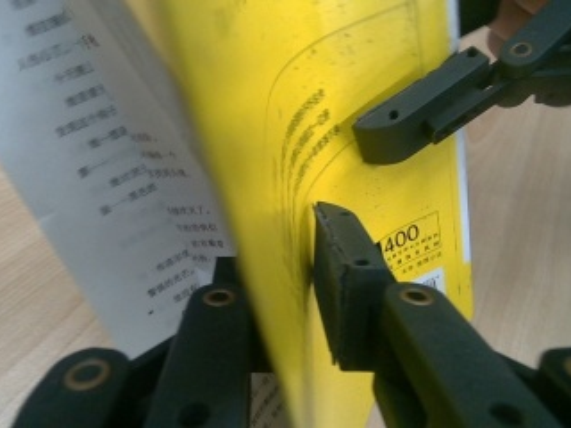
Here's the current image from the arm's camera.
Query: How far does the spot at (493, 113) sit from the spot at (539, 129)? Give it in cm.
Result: 5.0 centimeters
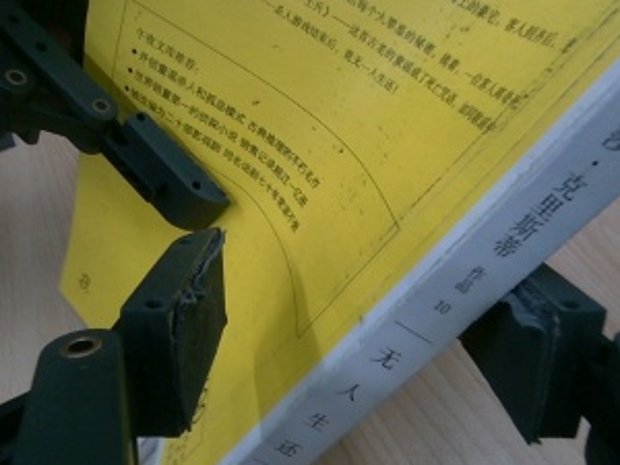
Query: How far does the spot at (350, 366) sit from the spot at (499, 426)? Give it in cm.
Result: 12.4 centimeters
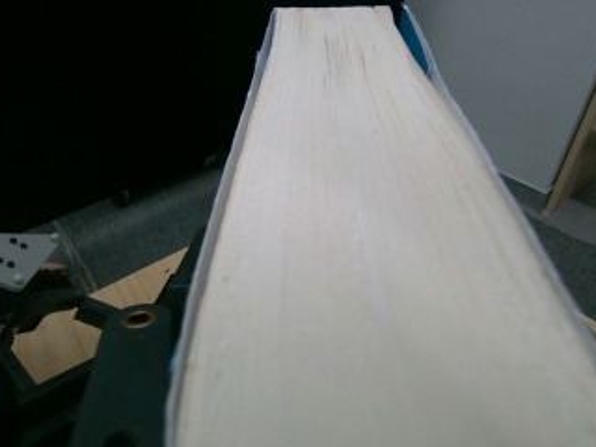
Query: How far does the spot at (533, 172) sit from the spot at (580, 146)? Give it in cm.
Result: 16.7 centimeters
